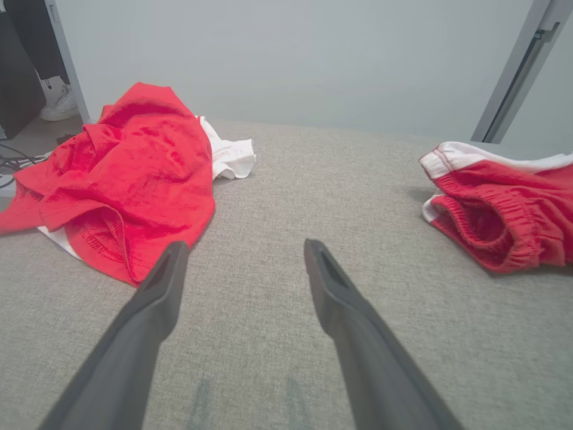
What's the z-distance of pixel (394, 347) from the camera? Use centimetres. 6.6 centimetres
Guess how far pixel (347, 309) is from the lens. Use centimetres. 7.6 centimetres
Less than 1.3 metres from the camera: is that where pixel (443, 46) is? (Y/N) Y
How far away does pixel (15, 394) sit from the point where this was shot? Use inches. 5.4 inches
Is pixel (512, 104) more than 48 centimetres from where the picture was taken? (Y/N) Y
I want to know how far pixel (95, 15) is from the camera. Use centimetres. 59.2 centimetres
